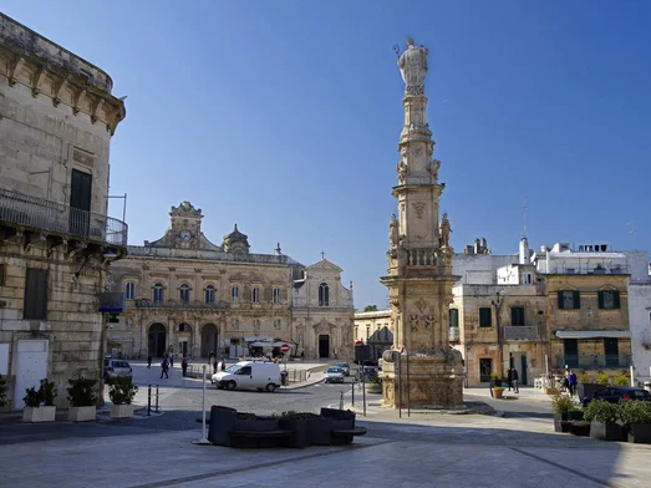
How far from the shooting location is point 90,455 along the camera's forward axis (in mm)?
10896

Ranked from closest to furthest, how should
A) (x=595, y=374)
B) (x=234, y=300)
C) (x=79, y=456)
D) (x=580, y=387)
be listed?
1. (x=79, y=456)
2. (x=580, y=387)
3. (x=595, y=374)
4. (x=234, y=300)

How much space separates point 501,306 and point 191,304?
32.4 m

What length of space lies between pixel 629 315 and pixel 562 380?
8.16 meters

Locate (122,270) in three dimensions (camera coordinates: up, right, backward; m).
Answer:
(-2.53, -19.12, -60.16)

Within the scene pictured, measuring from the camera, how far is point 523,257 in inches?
1993

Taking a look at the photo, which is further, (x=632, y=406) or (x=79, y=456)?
(x=632, y=406)

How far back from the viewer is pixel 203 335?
63718 millimetres

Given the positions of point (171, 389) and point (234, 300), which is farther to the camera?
point (234, 300)

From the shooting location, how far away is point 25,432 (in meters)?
14.2

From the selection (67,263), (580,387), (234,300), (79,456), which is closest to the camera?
(79,456)

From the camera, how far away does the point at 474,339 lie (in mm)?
40737

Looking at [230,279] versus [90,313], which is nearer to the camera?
[90,313]

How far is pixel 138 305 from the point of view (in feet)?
197

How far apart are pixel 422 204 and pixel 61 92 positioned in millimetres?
12414

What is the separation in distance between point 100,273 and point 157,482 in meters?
14.0

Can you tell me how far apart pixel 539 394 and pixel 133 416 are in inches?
886

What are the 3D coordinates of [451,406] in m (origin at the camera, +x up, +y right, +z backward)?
(-5.54, 4.29, -21.58)

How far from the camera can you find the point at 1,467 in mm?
9399

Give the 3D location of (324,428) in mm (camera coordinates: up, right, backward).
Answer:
(-3744, -24, -12861)

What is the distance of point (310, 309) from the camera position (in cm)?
6703

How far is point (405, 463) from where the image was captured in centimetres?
1068

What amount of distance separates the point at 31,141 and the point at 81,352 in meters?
6.67
